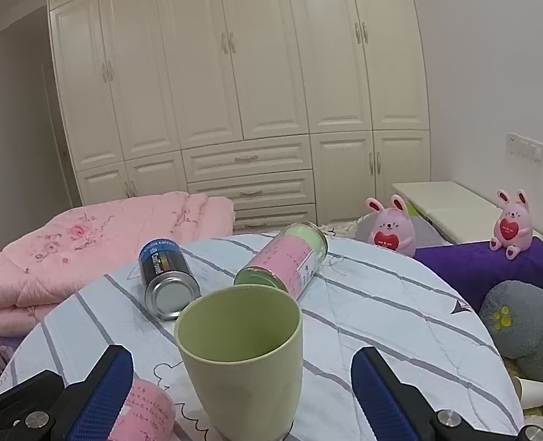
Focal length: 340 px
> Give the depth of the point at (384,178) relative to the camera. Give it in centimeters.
209.7cm
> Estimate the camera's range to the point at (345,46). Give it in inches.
72.3in
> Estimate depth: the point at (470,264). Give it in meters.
0.694m
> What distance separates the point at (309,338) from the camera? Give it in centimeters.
32.0cm
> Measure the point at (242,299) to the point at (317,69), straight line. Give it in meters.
1.943m
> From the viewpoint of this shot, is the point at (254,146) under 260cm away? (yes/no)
yes
